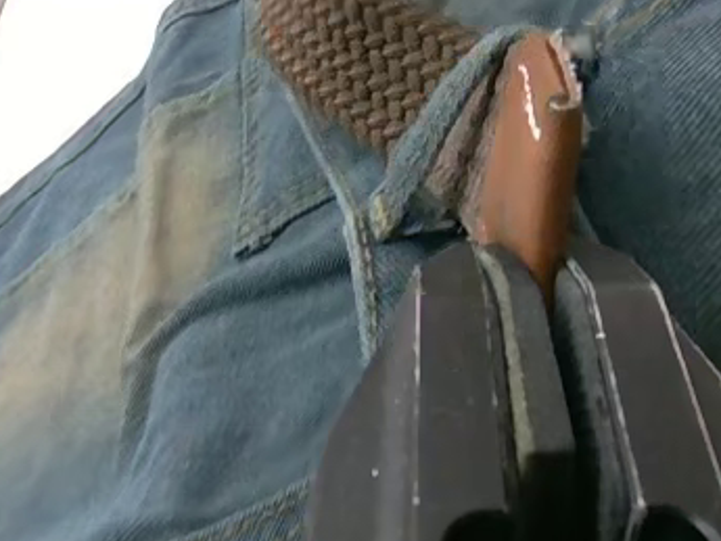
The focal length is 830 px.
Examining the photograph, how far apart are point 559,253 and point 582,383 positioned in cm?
1.7

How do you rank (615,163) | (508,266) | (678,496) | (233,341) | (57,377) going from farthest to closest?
(57,377), (233,341), (615,163), (508,266), (678,496)

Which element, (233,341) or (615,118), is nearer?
(615,118)

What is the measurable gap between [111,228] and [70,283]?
0.083 feet

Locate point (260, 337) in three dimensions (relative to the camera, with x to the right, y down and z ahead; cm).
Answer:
(-2.4, 1.6, 20.5)

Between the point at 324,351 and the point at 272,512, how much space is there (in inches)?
1.50

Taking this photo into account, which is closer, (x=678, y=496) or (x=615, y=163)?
(x=678, y=496)

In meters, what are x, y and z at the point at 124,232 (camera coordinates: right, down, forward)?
(-0.082, -0.013, 0.300)

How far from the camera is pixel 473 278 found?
3.07 inches

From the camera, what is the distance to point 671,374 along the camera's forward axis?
6.4cm

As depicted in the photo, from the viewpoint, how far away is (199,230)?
258 millimetres

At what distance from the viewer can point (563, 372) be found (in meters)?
0.07

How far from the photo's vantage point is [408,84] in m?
0.16

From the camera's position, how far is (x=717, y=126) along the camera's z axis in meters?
0.10

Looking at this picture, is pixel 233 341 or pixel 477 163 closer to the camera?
pixel 477 163

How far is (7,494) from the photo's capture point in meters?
0.27

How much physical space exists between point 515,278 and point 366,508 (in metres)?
0.03

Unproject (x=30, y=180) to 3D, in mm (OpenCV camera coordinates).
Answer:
(-150, -41, 397)

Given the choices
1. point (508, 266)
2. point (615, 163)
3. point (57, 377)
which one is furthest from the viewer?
point (57, 377)

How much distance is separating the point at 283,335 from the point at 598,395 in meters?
0.14

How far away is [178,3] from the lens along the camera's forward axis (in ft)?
1.17

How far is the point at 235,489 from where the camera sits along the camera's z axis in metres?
0.18

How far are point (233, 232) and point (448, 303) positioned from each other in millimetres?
177
